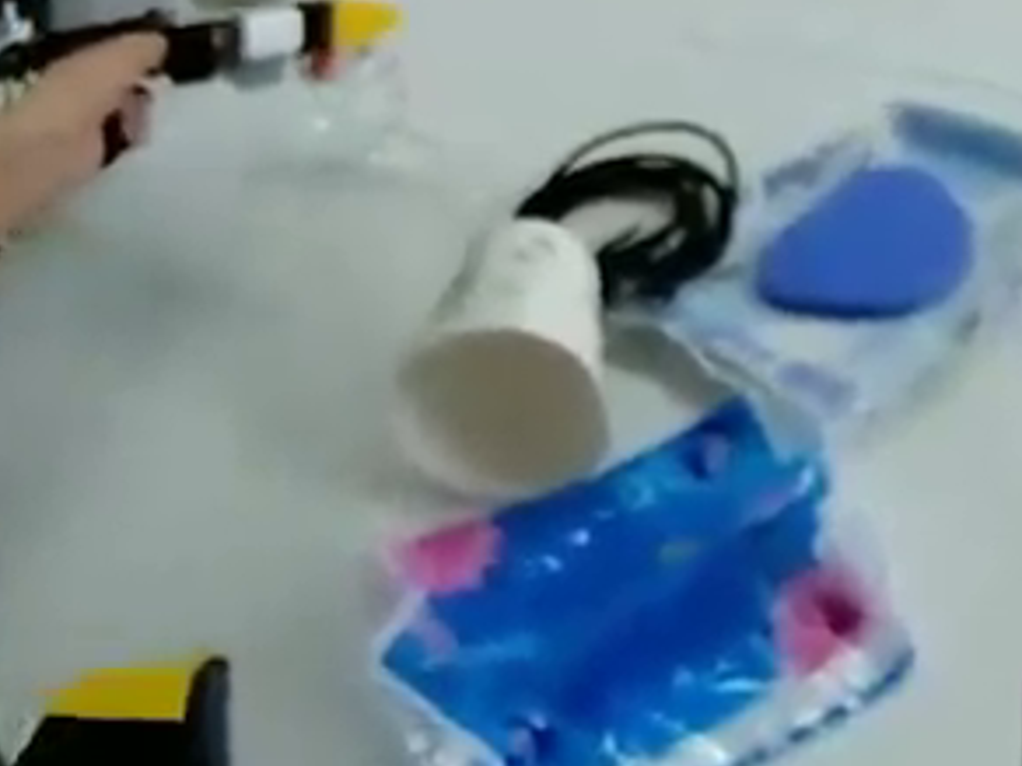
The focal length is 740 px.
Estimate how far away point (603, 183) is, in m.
0.358
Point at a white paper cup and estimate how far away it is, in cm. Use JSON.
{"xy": [502, 417], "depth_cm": 22.5}
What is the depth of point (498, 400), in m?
0.221
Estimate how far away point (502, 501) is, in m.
0.247
